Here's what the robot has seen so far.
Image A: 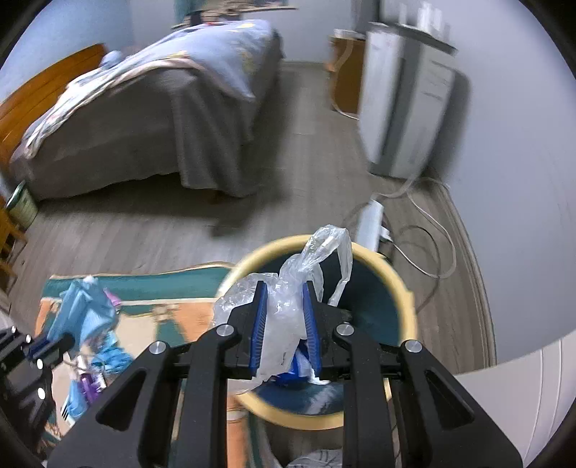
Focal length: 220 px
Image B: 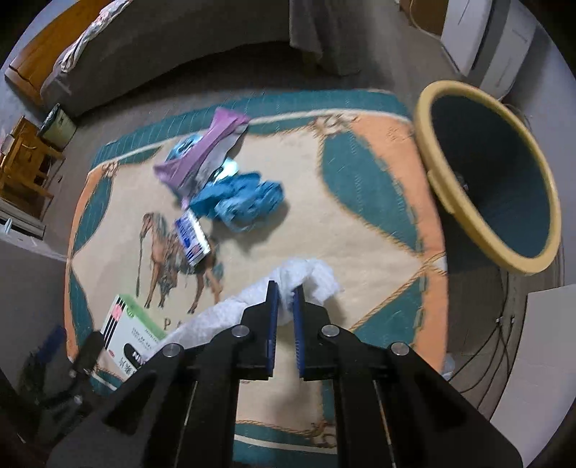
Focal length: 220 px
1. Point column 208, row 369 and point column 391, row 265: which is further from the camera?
point column 391, row 265
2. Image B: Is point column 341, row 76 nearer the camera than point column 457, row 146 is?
Nope
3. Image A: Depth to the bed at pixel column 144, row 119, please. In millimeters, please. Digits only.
477
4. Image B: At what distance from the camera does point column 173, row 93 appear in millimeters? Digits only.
661
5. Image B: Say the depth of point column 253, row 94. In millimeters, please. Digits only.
572
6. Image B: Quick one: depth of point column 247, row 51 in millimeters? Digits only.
671
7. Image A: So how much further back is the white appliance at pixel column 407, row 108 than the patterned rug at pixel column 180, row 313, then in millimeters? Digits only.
298
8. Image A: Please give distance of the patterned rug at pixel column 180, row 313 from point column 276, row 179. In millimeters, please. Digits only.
632
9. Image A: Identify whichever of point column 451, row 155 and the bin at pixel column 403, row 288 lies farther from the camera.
point column 451, row 155
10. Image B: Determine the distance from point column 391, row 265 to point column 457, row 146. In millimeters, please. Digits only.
295
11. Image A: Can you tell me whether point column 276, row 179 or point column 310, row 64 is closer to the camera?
point column 276, row 179
